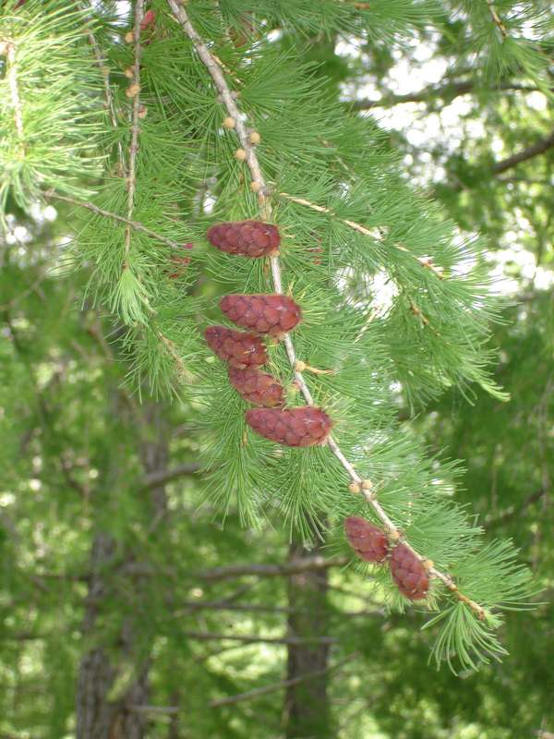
The depth of the young larch cone seen at (291, 425) is 397 millimetres.
Going straight from the young larch cone seen at (291, 425) to the point at (15, 70) covers 139 millimetres.
The point at (9, 142) has a depth from the camera of 362 millimetres.
Taking the point at (15, 70) as the reference, the point at (481, 282) is farther away by 59 millimetres.
The camera is separated from the point at (343, 166) by 481 millimetres.
The segment joining the point at (9, 142) and the point at (343, 166) has a length of 159 millimetres.
